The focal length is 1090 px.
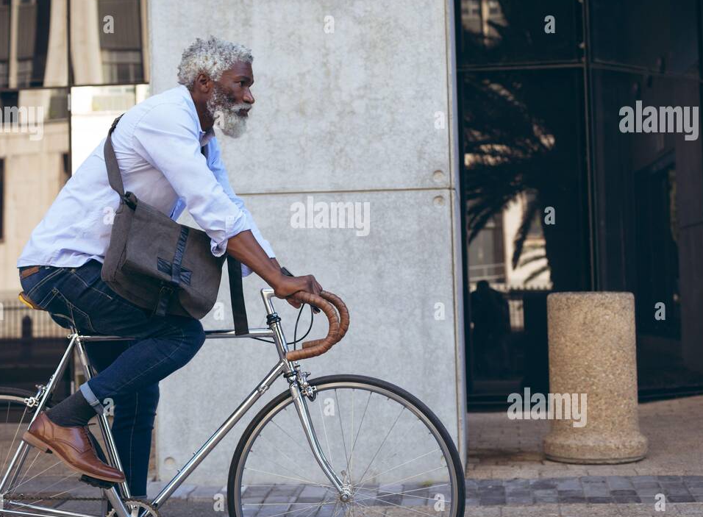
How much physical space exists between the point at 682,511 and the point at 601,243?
4626 millimetres

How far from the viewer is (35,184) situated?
952 centimetres

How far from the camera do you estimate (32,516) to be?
3.80 m

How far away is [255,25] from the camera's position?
6.21 metres

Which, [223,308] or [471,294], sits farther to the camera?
[471,294]

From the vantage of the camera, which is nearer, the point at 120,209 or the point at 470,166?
the point at 120,209

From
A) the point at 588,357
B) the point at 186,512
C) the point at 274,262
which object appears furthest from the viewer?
the point at 588,357

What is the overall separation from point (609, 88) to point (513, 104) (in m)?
0.88

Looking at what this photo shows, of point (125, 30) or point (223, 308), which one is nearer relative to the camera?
point (223, 308)

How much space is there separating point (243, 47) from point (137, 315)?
1.03 meters

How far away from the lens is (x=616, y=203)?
9.59 m

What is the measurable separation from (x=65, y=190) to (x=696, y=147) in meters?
7.75

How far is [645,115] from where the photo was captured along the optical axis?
9.90 m

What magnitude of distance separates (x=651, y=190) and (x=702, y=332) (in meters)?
1.46

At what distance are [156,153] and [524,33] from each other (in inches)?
256

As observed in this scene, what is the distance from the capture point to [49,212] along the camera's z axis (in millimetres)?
3809

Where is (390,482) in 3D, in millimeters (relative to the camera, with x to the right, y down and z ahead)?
(141, 818, 3994)

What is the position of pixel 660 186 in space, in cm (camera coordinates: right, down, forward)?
(280, -65, 993)

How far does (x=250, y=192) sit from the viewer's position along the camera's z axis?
6.17 metres

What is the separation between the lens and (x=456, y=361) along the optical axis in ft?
19.7

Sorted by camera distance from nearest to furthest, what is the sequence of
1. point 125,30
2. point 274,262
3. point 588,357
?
point 274,262 → point 588,357 → point 125,30

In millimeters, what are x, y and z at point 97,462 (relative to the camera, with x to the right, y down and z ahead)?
(-860, 690, 3686)

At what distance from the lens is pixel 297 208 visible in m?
6.15
